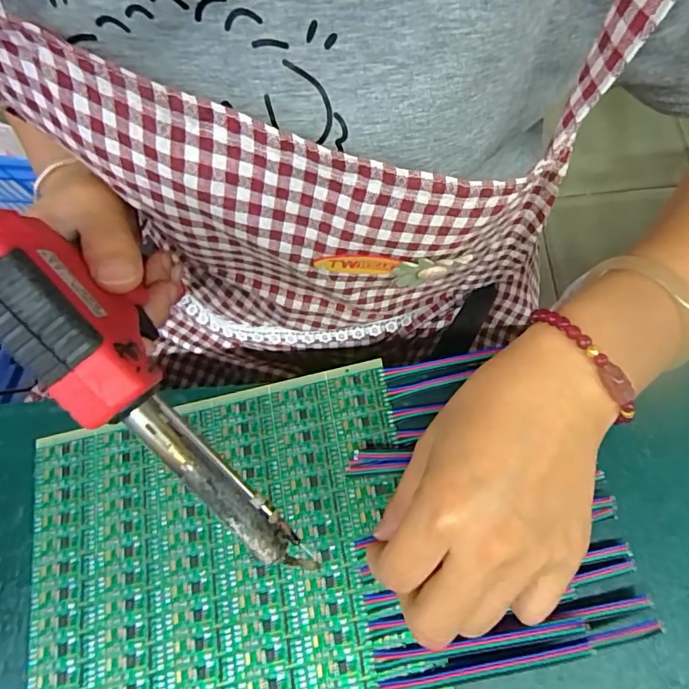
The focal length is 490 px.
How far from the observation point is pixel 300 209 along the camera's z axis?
21.3cm

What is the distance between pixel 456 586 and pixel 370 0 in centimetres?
20.9

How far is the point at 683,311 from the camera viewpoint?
19.9 cm

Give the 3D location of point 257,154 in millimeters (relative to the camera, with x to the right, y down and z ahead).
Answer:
(-32, -75, 195)

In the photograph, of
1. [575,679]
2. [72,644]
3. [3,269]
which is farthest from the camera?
[72,644]

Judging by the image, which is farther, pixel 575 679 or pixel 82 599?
pixel 82 599

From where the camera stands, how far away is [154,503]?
0.910ft

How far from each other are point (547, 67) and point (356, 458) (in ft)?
0.665

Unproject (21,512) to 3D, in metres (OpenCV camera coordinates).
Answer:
(-0.166, 0.087, 0.290)

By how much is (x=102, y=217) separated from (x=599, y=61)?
0.717ft

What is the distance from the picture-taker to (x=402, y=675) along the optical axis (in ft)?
0.752

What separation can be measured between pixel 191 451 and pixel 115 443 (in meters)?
0.105

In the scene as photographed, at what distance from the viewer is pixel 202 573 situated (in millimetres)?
261

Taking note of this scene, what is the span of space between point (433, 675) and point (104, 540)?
176mm

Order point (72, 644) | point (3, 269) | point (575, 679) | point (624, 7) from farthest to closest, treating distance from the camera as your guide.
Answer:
point (72, 644)
point (575, 679)
point (3, 269)
point (624, 7)

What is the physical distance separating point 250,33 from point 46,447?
0.793ft

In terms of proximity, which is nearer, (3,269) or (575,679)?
(3,269)

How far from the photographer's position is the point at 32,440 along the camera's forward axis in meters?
0.301

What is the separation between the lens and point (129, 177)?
0.703ft

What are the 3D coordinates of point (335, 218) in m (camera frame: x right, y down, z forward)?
(-0.002, -0.055, 0.213)

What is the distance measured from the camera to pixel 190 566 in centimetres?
26.3

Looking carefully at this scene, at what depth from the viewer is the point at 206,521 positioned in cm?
27.0

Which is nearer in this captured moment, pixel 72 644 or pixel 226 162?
pixel 226 162
